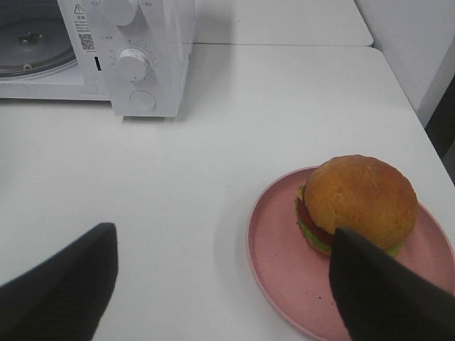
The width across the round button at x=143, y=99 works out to 3.6 centimeters.
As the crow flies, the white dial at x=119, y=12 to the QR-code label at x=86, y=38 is 6.9 centimeters.
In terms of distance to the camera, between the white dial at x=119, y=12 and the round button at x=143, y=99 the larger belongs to the round button.
